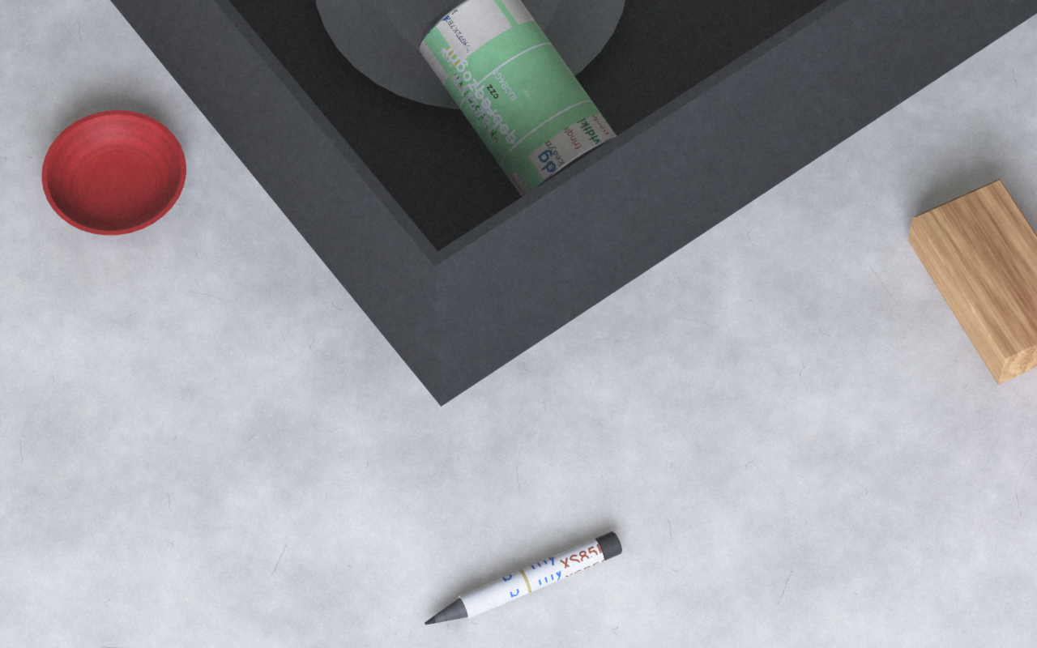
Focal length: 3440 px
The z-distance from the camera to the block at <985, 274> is 1.99m.
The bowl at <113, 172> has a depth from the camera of 2.06m.
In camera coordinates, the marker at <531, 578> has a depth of 1.92m.
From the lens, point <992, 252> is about 2.00m away.
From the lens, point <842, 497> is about 1.96m away.
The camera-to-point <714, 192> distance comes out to 2.00m.
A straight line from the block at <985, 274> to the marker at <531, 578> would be 0.32m long.
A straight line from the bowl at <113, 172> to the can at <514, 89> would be 0.25m long.
